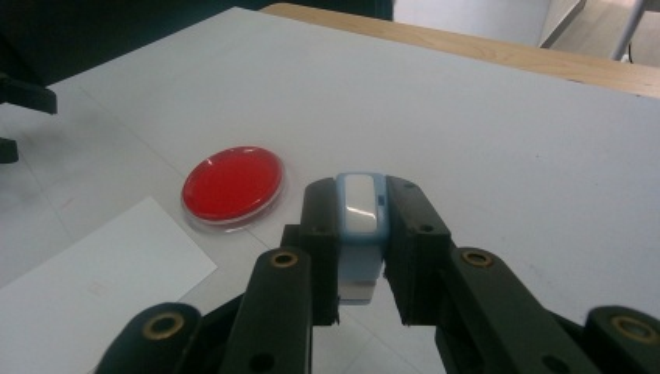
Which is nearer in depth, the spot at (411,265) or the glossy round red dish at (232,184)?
the spot at (411,265)
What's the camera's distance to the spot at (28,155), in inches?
approx. 13.6 in
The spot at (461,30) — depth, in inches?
approx. 61.7 in
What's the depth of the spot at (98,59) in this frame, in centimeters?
approx. 103.8 cm
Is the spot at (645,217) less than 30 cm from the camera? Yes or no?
yes
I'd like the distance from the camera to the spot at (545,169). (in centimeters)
approx. 24.0 cm
